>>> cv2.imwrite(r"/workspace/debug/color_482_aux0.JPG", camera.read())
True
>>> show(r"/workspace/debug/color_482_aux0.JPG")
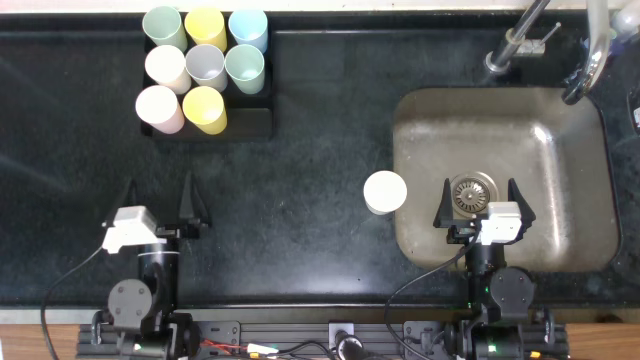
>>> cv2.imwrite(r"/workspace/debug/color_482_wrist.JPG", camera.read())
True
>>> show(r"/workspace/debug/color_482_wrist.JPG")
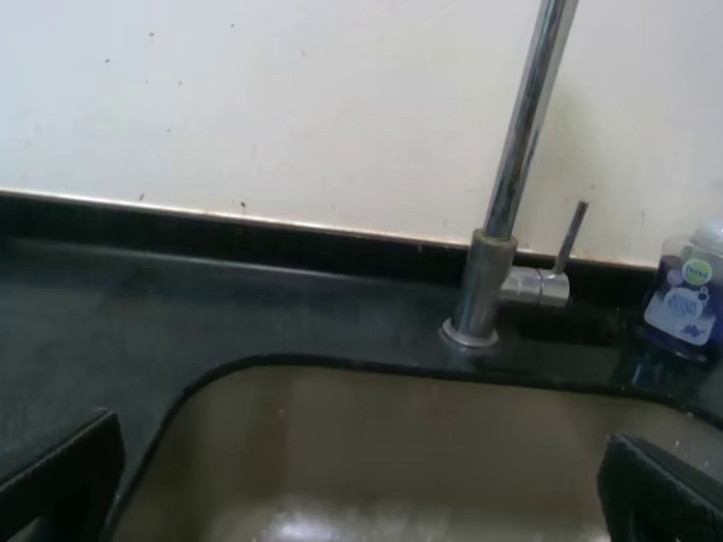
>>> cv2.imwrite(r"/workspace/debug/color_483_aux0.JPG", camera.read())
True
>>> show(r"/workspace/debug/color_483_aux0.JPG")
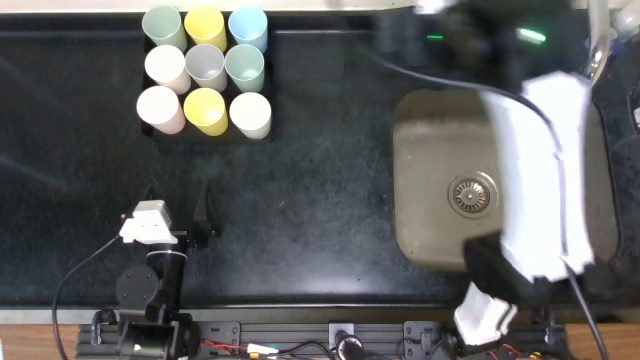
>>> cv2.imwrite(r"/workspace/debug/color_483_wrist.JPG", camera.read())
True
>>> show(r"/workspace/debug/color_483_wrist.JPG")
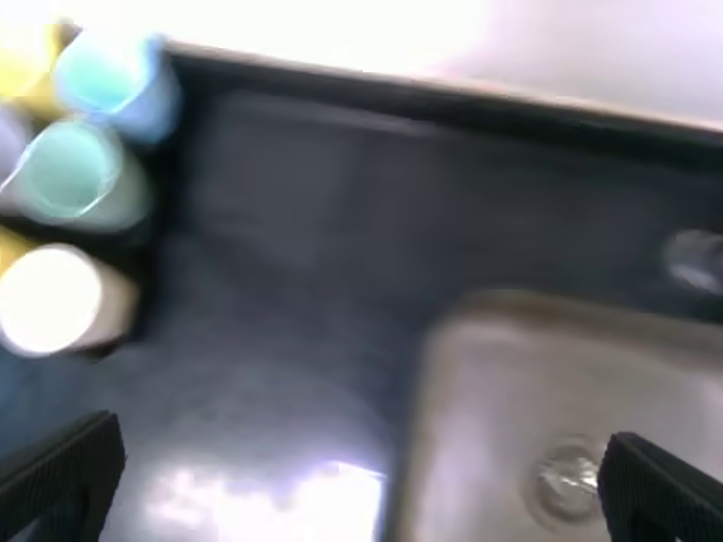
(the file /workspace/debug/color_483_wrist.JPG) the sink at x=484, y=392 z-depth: 40 cm
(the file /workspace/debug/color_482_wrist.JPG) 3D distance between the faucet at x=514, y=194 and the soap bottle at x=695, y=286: 19 cm
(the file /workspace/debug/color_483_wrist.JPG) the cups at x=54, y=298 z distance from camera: 35 cm
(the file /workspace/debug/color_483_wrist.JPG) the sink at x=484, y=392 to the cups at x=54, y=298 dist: 33 cm
